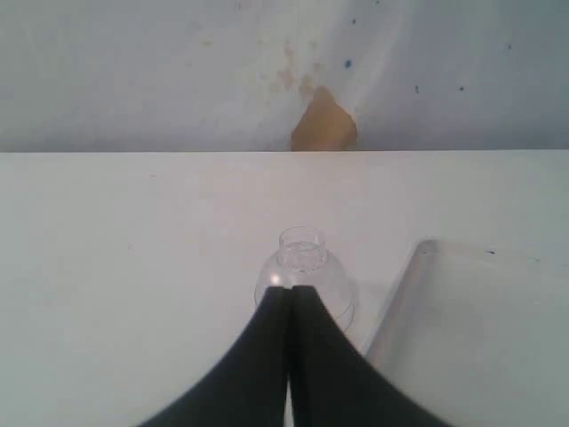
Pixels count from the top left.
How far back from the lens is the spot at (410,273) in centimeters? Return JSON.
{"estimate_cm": 43.8}
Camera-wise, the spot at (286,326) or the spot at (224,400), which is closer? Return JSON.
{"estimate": "spot at (224,400)"}
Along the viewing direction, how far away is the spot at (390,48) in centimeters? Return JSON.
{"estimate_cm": 66.5}
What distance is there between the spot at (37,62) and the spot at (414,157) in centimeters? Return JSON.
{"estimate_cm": 61.4}
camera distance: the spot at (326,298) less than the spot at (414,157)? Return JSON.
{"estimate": true}
